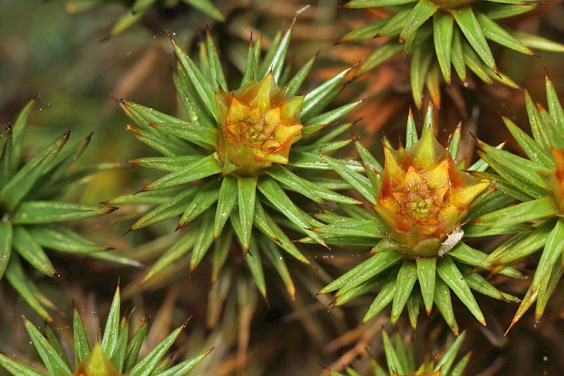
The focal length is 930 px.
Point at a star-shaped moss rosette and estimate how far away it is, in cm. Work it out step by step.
Pixel: (240, 158)
Opposite edges: (194, 268), (291, 27)
Size in pixels = sqrt((291 - 194)^2 + (268 - 27)^2) = 260 px
Real size ≈ 1.6 cm
Distance = focal length * real size / size in pixels = 930 * 1.6 / 260 = 5.7 cm
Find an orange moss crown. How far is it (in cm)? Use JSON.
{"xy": [424, 195], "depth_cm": 5.6}
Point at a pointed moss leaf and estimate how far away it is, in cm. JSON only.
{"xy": [56, 212], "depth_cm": 6.2}
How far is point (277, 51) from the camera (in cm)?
6.2
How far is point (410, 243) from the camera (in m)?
0.055
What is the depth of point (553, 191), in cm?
5.3
